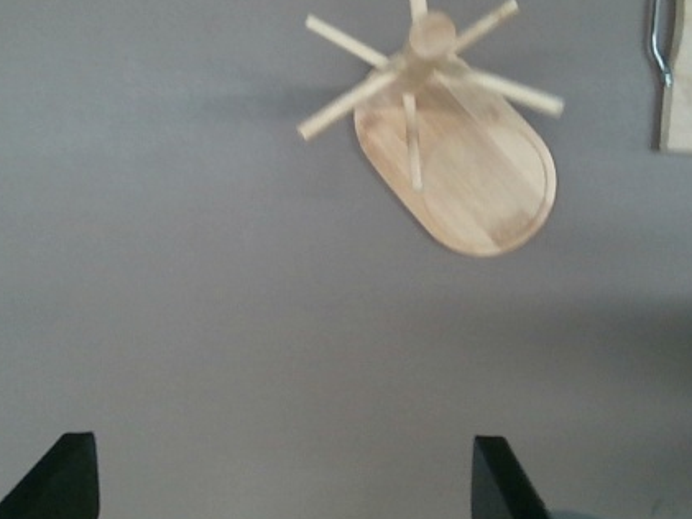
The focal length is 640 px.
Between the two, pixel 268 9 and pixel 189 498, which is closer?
pixel 268 9

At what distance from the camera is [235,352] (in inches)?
25.64

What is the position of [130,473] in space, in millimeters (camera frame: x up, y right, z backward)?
(-226, -228, -673)

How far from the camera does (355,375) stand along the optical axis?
65.2cm

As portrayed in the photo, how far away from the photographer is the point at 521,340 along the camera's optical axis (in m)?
0.643

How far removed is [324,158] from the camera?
2.038 ft

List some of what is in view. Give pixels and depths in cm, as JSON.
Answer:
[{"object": "peg rack", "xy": [451, 135], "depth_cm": 60.5}]

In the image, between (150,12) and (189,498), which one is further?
(189,498)

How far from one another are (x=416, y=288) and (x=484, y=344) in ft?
0.288

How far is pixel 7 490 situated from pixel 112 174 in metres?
0.362

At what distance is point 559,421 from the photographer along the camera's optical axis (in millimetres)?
654

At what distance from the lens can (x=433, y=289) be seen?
63.7cm

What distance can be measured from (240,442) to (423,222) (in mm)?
295

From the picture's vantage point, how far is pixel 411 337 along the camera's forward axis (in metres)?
0.645

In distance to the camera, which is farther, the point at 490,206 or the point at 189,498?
the point at 189,498

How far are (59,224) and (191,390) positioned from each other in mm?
216

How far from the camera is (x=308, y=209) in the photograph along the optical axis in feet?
2.063

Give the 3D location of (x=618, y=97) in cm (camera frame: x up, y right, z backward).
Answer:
(15.4, 25.9, -60.6)
